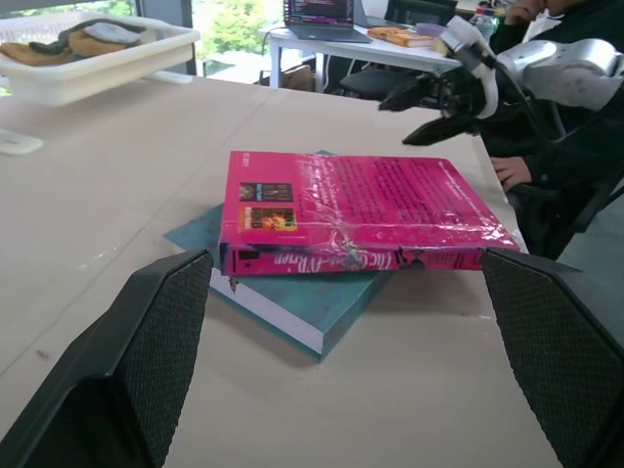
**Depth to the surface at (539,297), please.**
I'd say 0.078 m.

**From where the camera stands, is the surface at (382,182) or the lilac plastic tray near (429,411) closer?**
I can't answer that: there isn't a lilac plastic tray in the photo.

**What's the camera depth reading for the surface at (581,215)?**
Estimated at 0.876 m.

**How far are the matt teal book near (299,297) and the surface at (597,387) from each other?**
I get 0.219 m.

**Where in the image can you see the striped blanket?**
I can't spot any striped blanket.

